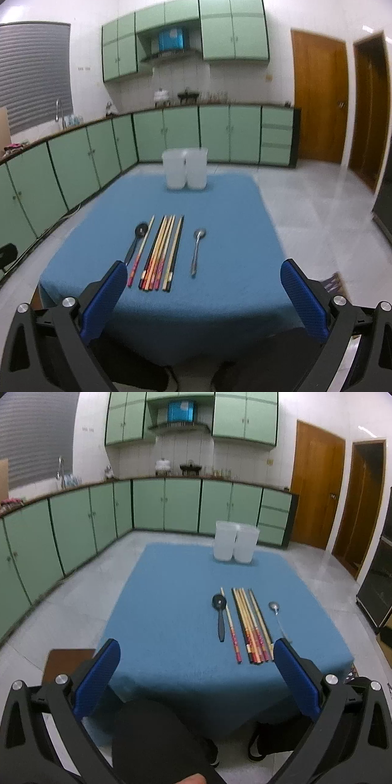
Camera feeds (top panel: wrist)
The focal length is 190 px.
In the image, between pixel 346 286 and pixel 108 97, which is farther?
pixel 108 97

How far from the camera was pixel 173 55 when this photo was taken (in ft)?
6.456

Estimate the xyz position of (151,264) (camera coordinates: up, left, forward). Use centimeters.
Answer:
(-14.1, 9.3, 36.8)

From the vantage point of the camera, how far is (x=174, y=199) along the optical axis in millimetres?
618

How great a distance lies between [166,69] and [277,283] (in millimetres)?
3047

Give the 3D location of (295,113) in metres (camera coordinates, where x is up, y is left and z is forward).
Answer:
(0.956, -1.122, 1.820)

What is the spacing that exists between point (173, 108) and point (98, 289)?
94.95 inches

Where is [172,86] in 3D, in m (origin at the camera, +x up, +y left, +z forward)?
(1.662, 0.370, 2.533)

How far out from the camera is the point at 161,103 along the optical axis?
2405 millimetres

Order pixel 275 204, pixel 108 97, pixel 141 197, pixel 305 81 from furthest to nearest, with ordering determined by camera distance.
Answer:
pixel 108 97 > pixel 305 81 > pixel 275 204 > pixel 141 197

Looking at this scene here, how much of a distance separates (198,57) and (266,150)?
64.03 inches

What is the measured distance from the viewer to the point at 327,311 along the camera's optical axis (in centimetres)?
5.7

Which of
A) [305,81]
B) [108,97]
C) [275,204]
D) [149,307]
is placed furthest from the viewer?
[108,97]

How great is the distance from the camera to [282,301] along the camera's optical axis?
0.271m

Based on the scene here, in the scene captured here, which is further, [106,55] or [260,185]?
[106,55]

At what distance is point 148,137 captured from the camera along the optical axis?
2.471m

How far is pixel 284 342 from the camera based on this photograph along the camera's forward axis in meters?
0.190

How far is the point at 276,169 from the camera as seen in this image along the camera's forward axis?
2.170 m

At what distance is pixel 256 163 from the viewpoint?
7.410 ft

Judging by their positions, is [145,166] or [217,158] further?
[145,166]

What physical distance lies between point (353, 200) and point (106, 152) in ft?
8.892

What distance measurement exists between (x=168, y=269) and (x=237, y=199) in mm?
331

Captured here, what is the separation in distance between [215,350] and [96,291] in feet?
1.113
